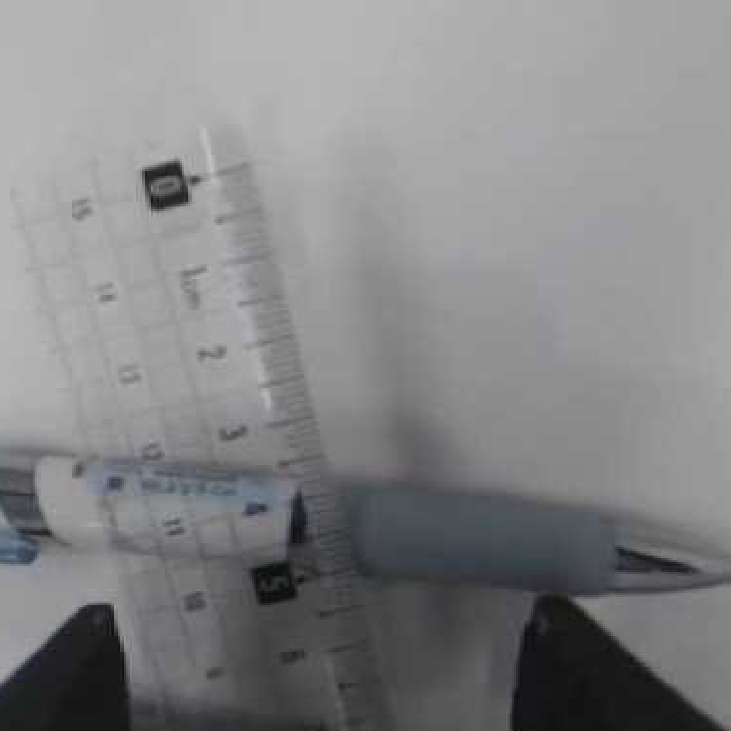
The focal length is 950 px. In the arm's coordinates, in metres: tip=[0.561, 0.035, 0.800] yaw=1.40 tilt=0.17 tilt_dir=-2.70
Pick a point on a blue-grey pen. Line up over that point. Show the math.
Blue-grey pen: at (466, 534)
Where the gripper would land: (316, 618)
Offset right in the picture ≈ 0.018 m
Offset up in the picture ≈ 0.012 m
Picture right, in the arm's axes = (cos(yaw), sin(yaw)) = (cos(1.40), sin(1.40)) = (0.170, 0.985)
Picture up, in the arm's axes = (-sin(yaw), cos(yaw)) = (-0.985, 0.170)
Move = offset right * picture right + offset up * picture up = 0.018 * (0.170, 0.985) + 0.012 * (-0.985, 0.170) = (-0.009, 0.020) m
New position = tip + move = (0.561, 0.035) + (-0.009, 0.020) = (0.552, 0.055) m
Distance to move = sqrt((-0.009)^2 + 0.020^2) = 0.022 m
Lined up to begin with (within 0.02 m)? 0.022 >= 0.02, so no
